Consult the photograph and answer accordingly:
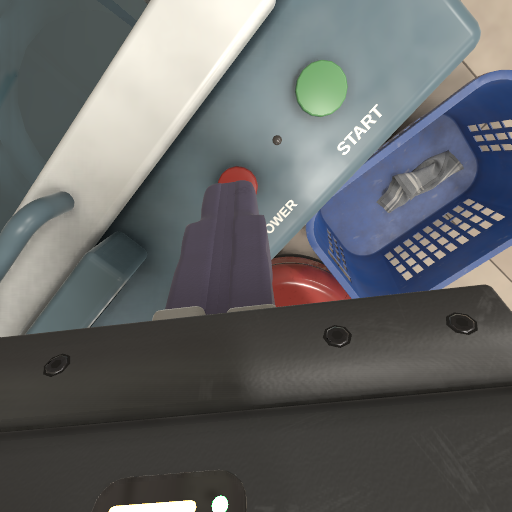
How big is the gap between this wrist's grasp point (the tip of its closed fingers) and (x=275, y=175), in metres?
0.068

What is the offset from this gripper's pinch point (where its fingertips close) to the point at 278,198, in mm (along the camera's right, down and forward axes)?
(24, -12, 64)

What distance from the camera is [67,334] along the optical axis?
69mm

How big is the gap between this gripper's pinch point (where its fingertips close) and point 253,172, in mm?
65

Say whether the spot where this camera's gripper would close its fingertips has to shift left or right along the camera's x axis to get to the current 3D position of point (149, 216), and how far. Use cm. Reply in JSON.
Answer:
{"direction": "left", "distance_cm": 5.7}

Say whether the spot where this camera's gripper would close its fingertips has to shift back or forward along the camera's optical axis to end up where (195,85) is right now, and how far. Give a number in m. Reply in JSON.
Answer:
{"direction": "forward", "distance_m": 0.028}

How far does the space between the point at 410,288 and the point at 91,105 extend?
93.0cm

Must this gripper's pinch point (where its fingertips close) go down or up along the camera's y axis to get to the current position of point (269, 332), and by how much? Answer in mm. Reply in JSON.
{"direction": "down", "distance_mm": 37}

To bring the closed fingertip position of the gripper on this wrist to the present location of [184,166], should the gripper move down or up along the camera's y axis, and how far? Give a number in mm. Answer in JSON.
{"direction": "up", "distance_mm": 31}

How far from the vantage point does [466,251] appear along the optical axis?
91.2 cm

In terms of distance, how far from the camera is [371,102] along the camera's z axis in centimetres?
19.5

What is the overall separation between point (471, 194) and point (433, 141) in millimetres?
198

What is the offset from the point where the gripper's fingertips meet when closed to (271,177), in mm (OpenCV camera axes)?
(19, -24, 60)

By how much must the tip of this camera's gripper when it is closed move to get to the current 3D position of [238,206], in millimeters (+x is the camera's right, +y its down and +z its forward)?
(4, 5, -24)

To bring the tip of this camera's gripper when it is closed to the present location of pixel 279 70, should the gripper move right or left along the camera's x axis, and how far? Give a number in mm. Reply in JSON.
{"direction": "right", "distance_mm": 23}

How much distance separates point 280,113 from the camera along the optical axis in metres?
0.198

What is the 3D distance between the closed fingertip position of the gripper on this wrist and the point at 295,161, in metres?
0.073

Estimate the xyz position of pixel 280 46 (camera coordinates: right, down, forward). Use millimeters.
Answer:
(13, -111, 186)

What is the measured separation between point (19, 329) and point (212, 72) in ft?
0.662

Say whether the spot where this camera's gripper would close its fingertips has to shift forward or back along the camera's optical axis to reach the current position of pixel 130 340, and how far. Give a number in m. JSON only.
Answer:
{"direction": "back", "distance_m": 0.085}
